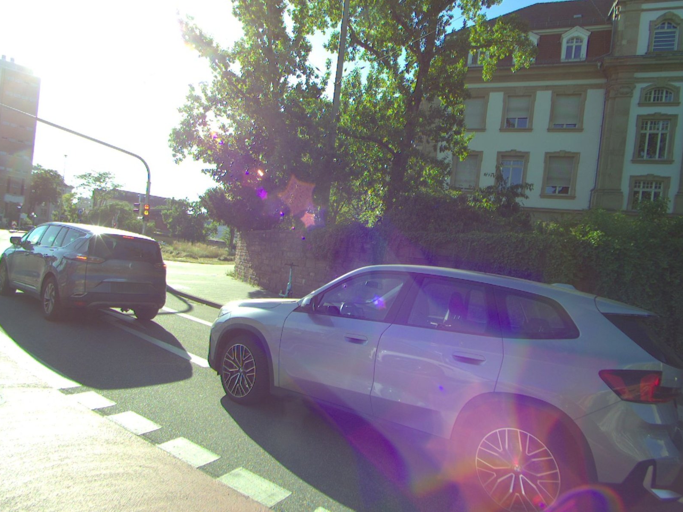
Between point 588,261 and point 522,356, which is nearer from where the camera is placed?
point 522,356

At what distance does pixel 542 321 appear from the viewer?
11.5ft

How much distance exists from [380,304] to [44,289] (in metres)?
5.91

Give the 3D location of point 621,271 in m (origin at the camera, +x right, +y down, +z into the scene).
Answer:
(5.50, 0.29, 8.54)

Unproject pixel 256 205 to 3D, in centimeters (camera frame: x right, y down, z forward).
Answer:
(-395, -224, 1944)

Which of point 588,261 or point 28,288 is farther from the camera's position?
point 588,261

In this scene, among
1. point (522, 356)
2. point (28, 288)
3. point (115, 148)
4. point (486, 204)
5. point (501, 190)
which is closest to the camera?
point (522, 356)

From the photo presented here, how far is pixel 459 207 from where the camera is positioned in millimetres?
11496

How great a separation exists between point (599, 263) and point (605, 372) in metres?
7.11

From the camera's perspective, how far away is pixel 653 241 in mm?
8249

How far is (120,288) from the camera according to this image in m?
7.05

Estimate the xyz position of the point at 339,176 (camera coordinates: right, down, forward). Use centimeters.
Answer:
(-10, -265, 1477)

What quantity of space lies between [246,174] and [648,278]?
49.5ft

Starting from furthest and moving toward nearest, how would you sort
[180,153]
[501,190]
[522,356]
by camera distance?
[180,153] > [501,190] > [522,356]

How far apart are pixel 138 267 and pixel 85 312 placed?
2040 millimetres

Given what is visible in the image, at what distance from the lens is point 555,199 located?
28832mm

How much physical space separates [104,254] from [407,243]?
742 centimetres

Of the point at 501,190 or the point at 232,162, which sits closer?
the point at 501,190

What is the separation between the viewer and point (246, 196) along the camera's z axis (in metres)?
18.5

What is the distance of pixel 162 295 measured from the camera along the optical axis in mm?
7632

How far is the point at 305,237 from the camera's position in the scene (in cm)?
1454

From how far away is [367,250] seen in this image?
12604 millimetres

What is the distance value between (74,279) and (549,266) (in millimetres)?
9134
